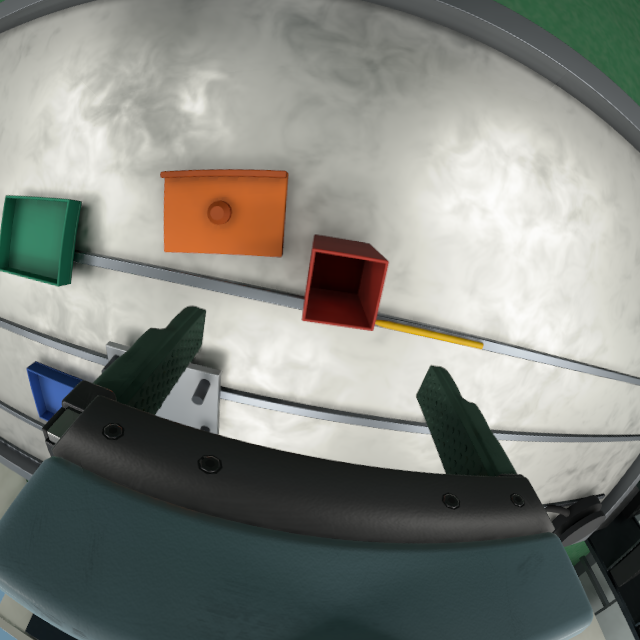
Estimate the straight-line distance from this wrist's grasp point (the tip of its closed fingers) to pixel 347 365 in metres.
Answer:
0.292

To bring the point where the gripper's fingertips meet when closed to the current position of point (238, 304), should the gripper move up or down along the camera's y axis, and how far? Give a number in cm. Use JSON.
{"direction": "up", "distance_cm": 3.7}

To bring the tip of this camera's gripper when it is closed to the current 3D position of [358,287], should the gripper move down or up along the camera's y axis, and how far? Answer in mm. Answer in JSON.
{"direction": "up", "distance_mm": 57}

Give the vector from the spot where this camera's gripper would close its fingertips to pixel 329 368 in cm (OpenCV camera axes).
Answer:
(1.4, 4.9, 28.8)

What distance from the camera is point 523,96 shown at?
0.973 ft

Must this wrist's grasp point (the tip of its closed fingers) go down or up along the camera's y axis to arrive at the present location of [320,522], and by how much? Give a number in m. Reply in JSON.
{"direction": "down", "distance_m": 0.018}

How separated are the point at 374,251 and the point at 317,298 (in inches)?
3.28

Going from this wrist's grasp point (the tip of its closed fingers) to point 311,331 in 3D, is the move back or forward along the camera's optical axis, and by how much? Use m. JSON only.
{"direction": "forward", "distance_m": 0.267}

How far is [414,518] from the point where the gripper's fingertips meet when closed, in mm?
103

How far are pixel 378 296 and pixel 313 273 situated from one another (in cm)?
12.2

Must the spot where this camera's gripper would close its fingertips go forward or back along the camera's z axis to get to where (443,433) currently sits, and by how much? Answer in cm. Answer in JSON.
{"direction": "back", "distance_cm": 3.0}

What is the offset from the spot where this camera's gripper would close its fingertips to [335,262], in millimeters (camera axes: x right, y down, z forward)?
(20, -86, 231)

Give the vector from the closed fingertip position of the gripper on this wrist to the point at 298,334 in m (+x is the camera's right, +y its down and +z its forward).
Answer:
(-0.027, 0.002, 0.268)

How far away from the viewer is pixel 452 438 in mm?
113

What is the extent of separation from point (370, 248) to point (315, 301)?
3.20 inches

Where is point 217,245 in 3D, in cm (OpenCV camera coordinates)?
(-12.1, -8.8, 36.1)

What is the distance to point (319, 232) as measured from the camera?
1.220ft

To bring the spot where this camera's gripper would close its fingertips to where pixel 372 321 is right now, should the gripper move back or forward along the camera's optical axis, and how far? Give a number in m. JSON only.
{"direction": "forward", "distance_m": 0.145}

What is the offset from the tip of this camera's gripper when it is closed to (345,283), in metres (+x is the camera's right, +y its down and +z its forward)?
(0.032, -0.062, 0.240)

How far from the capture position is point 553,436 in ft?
1.624
